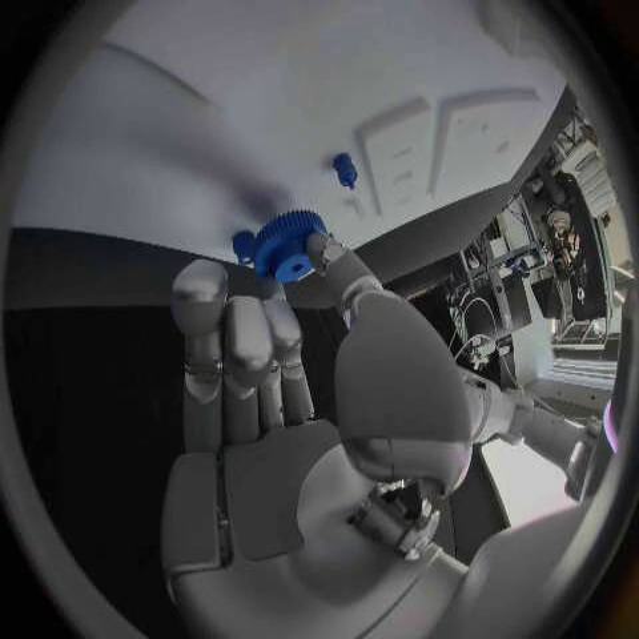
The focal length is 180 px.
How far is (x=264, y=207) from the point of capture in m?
0.131

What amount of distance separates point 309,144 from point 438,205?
0.670 ft

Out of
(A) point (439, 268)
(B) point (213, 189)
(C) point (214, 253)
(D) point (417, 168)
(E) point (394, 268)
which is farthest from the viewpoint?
(A) point (439, 268)

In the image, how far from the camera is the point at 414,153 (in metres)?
0.105

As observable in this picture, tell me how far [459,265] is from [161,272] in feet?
4.720

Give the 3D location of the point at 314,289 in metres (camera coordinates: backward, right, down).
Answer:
(-0.437, 0.002, -0.057)

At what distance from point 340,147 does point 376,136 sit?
0.024 metres

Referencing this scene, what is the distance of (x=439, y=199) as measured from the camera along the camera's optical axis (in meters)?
0.176

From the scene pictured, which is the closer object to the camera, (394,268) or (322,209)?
(322,209)

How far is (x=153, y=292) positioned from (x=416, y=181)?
32.4 cm

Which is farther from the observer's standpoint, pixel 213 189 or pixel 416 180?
pixel 416 180

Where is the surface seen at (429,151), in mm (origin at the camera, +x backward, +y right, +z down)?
(-103, 93, -109)

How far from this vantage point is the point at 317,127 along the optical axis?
0.267ft

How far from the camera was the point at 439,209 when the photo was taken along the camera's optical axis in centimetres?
20.9

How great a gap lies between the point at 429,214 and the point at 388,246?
0.099 meters

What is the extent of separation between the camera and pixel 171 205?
0.089 metres

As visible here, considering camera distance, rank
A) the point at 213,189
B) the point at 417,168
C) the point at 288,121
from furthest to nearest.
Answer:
1. the point at 417,168
2. the point at 213,189
3. the point at 288,121

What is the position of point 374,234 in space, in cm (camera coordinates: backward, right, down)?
(-24.0, 8.8, -9.7)

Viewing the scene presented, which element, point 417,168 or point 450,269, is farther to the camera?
point 450,269

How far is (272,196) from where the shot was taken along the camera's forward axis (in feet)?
0.406

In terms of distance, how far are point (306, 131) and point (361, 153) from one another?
0.045 metres

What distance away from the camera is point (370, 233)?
231mm

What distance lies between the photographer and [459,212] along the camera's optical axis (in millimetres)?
225
